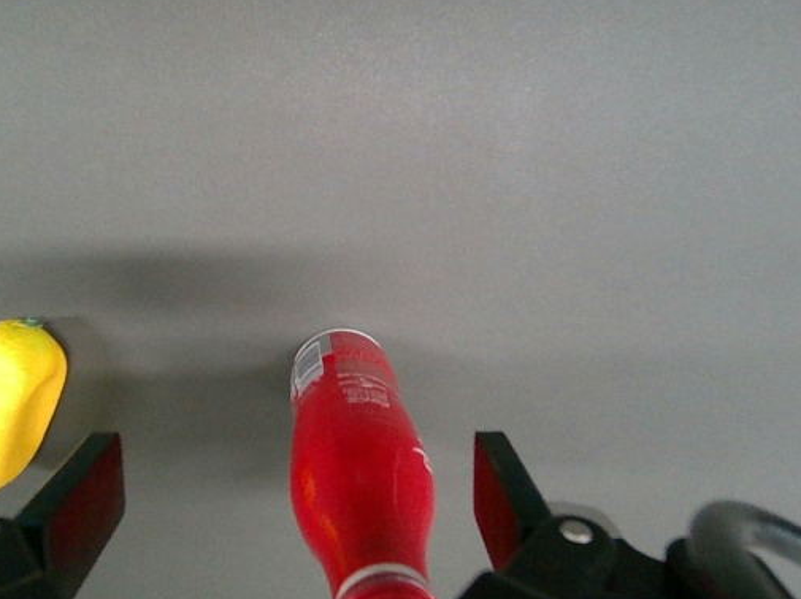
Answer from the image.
What is the projected distance from the fingertips to the bottle at 362,484 along the approach direction in mm?
Answer: Around 30 millimeters
I'd like to know the vertical offset, gripper frame, from my fingers' line to the bottle at 362,484. Use mm.
Answer: Down: 28 millimeters
How much do the fingers need to go left or right to get in line with the bottle at 362,484 in mm?
Answer: Right: 20 millimeters
